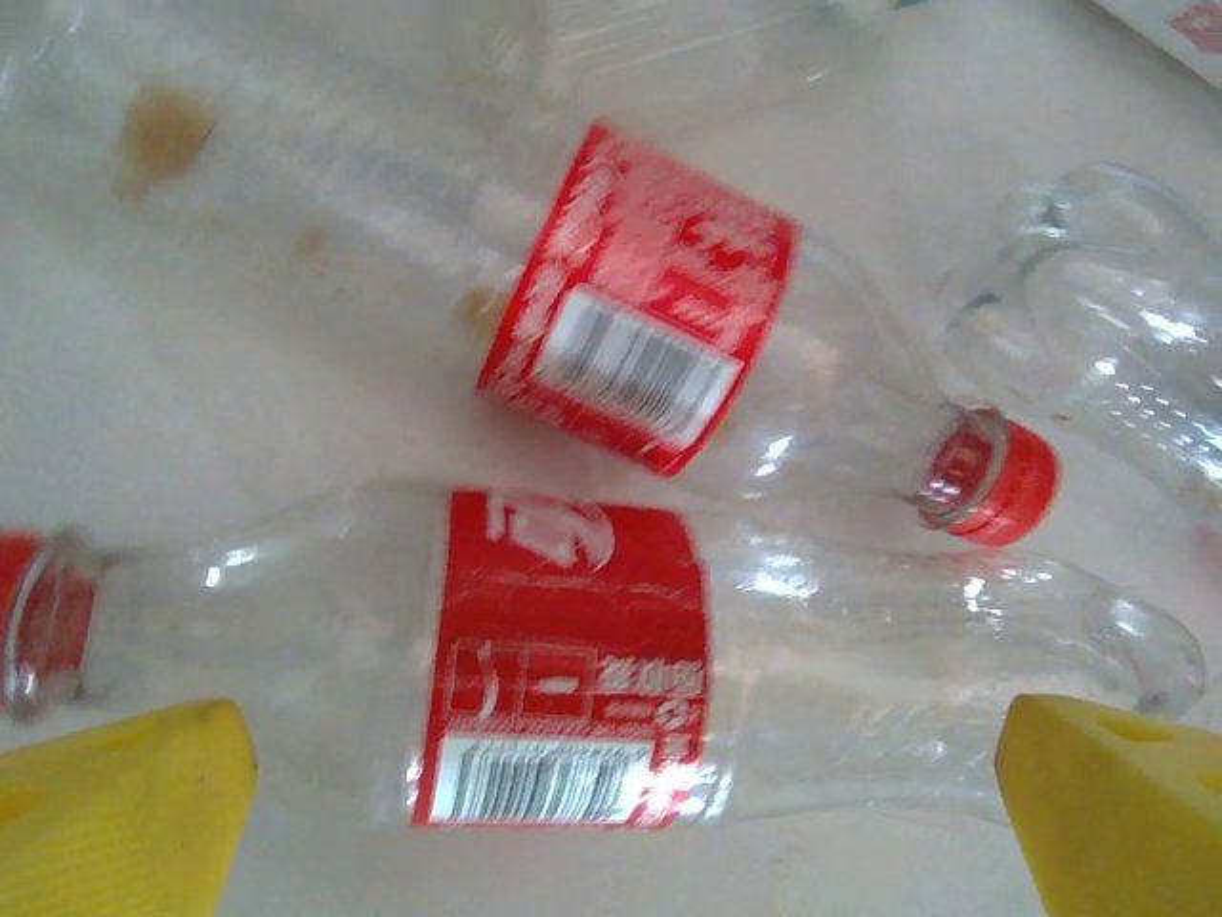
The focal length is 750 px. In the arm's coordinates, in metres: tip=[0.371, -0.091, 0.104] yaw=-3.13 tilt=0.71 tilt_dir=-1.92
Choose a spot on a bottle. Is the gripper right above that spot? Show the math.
Bottle: pixel (464, 658)
Where the gripper would land: (579, 713)
Gap right in the image ≈ -0.018 m
Gap up in the image ≈ 0.008 m
Image right, in the arm's axes = (cos(yaw), sin(yaw)) = (cos(-3.13), sin(-3.13)) = (-1.000, -0.012)
Image up, in the arm's axes = (-sin(yaw), cos(yaw)) = (0.012, -1.000)
Move = gap right × image right + gap up × image up = -0.018 × (-1.000, -0.012) + 0.008 × (0.012, -1.000) = (0.018, -0.008) m
New position = tip + move = (0.371, -0.091) + (0.018, -0.008) = (0.389, -0.099) m
Distance to move = √(0.018² + (-0.008)²) = 0.01970 m
Lined up (within 0.02 m)? 0.01970 < 0.02, so yes
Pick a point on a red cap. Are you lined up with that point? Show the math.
Red cap: pixel (1003, 514)
Where the gripper would land: (579, 713)
Gap right in the image ≈ 0.102 m
Gap up in the image ≈ 0.036 m
Image right, in the arm's axes = (cos(yaw), sin(yaw)) = (cos(-3.13), sin(-3.13)) = (-1.000, -0.012)
Image up, in the arm's axes = (-sin(yaw), cos(yaw)) = (0.012, -1.000)
Move = gap right × image right + gap up × image up = 0.102 × (-1.000, -0.012) + 0.036 × (0.012, -1.000) = (-0.102, -0.037) m
New position = tip + move = (0.371, -0.091) + (-0.102, -0.037) = (0.269, -0.128) m
Distance to move = √((-0.102)² + (-0.037)²) = 0.109 m
Lined up (within 0.02 m)? 0.109 ≥ 0.02, so no
